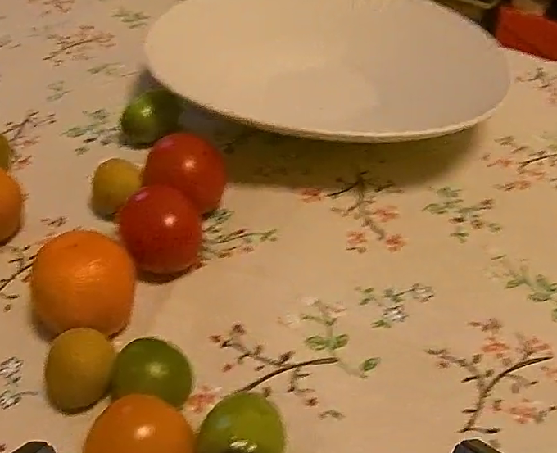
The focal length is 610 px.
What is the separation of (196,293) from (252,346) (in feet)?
0.115

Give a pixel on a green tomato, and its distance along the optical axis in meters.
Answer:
(241,442), 0.169 meters

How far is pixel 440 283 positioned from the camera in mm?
254

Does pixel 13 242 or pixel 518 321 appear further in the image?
pixel 13 242

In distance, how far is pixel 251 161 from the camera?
0.309 metres

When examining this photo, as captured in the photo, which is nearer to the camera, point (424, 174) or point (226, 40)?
point (424, 174)

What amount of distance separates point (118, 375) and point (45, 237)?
3.98 inches

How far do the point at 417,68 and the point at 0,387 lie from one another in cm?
29.8

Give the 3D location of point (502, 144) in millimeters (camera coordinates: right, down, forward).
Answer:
(131, -51, 342)

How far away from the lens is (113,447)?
16.6 centimetres

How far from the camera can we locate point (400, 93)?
358 millimetres

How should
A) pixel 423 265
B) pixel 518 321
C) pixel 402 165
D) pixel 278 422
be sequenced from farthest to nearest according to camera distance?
1. pixel 402 165
2. pixel 423 265
3. pixel 518 321
4. pixel 278 422

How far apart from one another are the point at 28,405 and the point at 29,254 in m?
0.081

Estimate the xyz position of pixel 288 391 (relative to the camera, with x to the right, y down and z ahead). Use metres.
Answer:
(0.004, 0.058, 0.209)

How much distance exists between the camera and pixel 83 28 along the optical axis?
16.90 inches

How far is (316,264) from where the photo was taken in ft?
0.843

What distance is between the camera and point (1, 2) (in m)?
0.486

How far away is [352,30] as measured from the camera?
0.400m

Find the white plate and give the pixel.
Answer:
(423,109)
